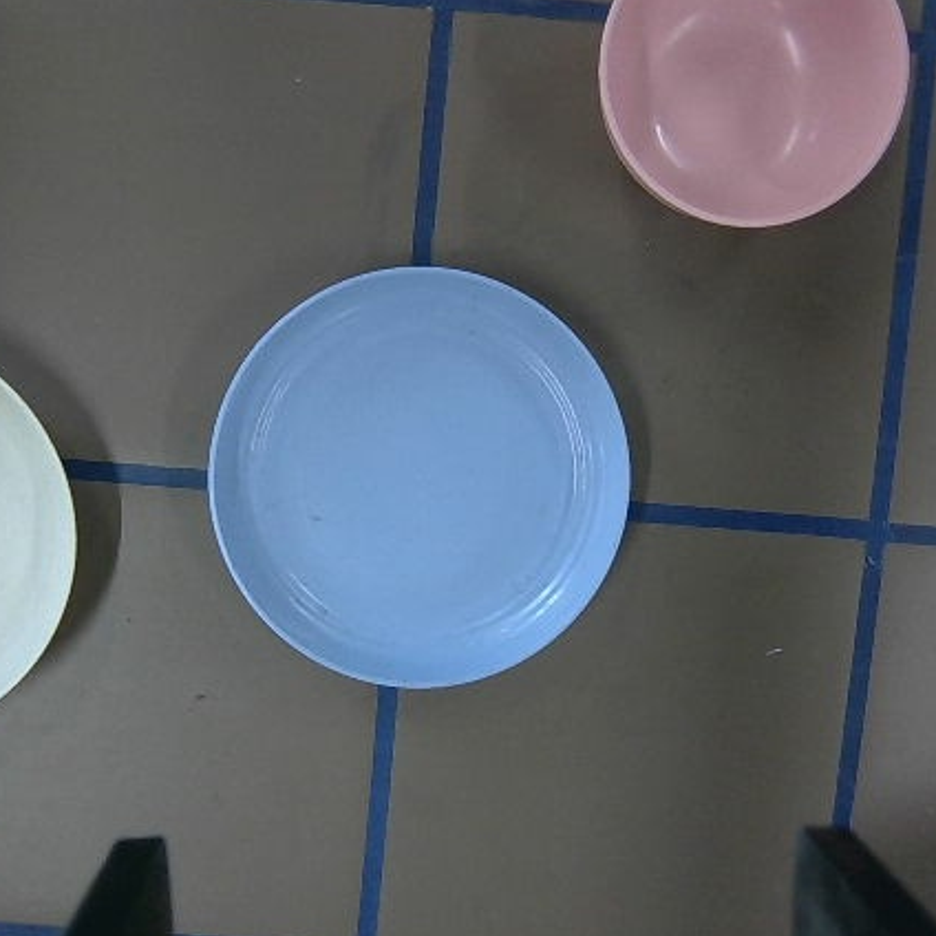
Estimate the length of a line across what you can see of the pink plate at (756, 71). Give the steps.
True size ≈ 13.3 cm
Edges: (601, 91), (906, 91)
Apparent size = 906 − 601 = 305 px
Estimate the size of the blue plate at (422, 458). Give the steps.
True size ≈ 20.2 cm
Edges: (210, 476), (630, 476)
Apparent size = 630 − 210 = 420 px
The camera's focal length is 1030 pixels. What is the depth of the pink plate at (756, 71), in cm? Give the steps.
Distance = focal length × true size ÷ apparent size = 1030 × 13.3 ÷ 305 = 44.9 cm
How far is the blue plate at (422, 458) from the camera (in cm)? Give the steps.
Distance = focal length × true size ÷ apparent size = 1030 × 20.2 ÷ 420 = 49.5 cm
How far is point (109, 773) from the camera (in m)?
0.522
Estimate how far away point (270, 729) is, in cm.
52.1
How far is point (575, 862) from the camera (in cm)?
52.9
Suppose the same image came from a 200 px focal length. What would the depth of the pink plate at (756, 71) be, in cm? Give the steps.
Distance = focal length × true size ÷ apparent size = 200 × 13.3 ÷ 305 = 8.7 cm
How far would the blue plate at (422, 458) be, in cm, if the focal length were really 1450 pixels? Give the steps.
Distance = focal length × true size ÷ apparent size = 1450 × 20.2 ÷ 420 = 69.7 cm
